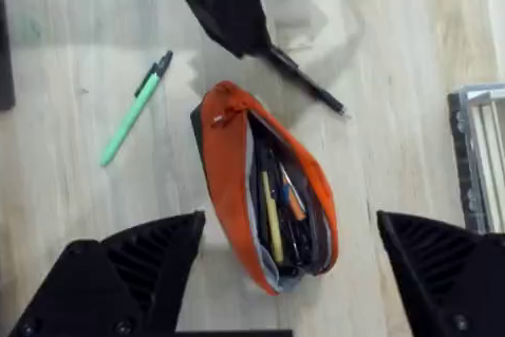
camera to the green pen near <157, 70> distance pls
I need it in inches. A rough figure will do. 17in
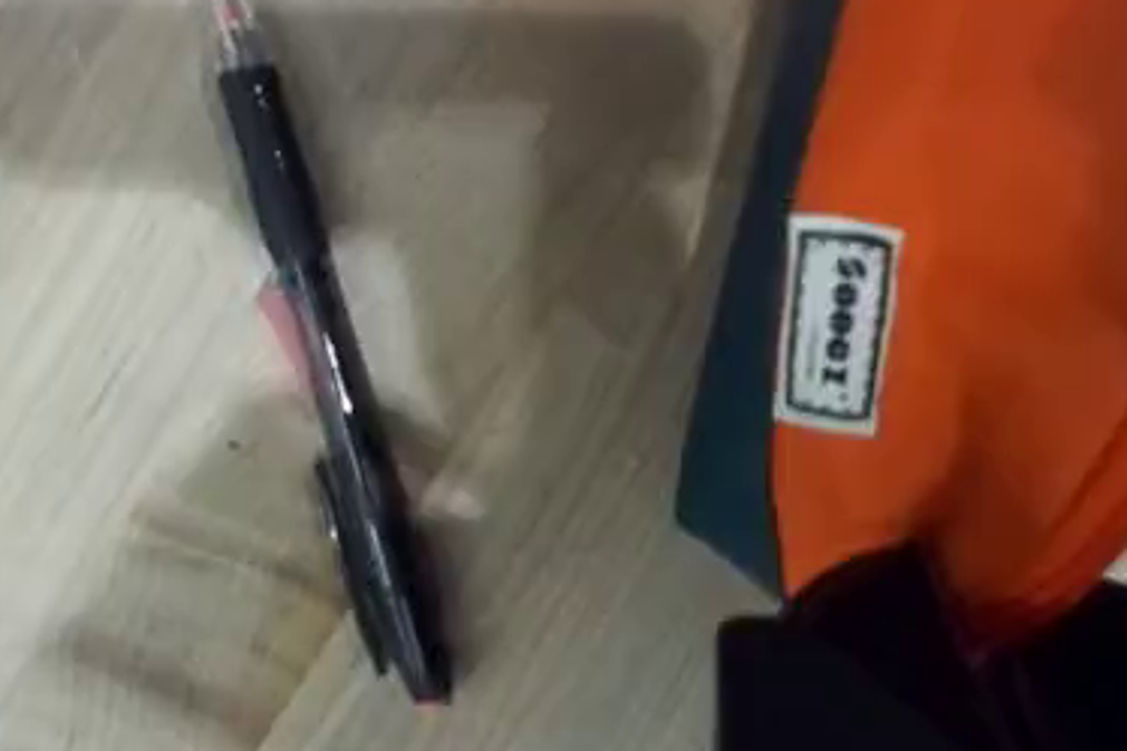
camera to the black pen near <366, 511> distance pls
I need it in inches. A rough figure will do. 9in
